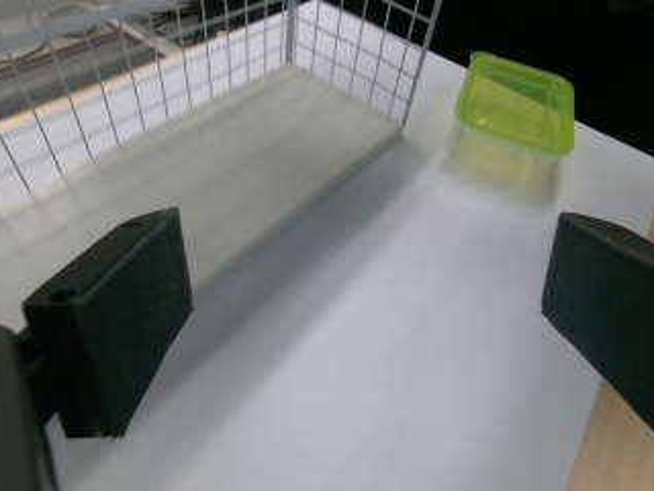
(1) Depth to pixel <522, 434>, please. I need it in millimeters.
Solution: 271 mm
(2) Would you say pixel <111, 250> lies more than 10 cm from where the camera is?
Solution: no
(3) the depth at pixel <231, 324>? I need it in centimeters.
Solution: 29.4 cm
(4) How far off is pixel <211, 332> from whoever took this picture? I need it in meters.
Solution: 0.289 m
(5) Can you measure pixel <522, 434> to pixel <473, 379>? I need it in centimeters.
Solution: 4.3 cm
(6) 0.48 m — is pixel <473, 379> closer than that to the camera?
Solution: yes
